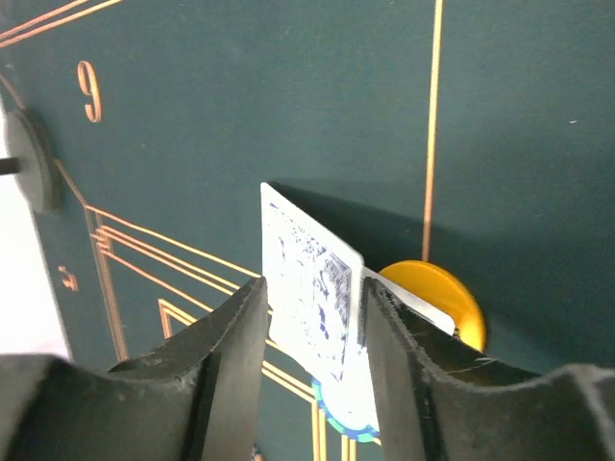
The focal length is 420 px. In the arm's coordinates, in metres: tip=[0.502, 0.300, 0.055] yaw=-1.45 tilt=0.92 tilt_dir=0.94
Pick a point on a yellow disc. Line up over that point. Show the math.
Yellow disc: pixel (419, 276)
Where the gripper would land: (339, 298)
Gap right in the picture: about 0.025 m
Gap up in the picture: about 0.011 m
Picture right, in the arm's axes = (cos(yaw), sin(yaw)) = (cos(-1.45), sin(-1.45)) = (0.121, -0.993)
Picture up, in the arm's axes = (-sin(yaw), cos(yaw)) = (0.993, 0.121)
Move = gap right * picture right + gap up * picture up = 0.025 * (0.121, -0.993) + 0.011 * (0.993, 0.121) = (0.014, -0.023) m
Goal = tip + move = (0.502, 0.300) + (0.014, -0.023) = (0.516, 0.277) m
Length of the move = sqrt(0.014^2 + (-0.023)^2) = 0.027 m
Lined up already (within 0.02 m)? 0.027 >= 0.02, so no
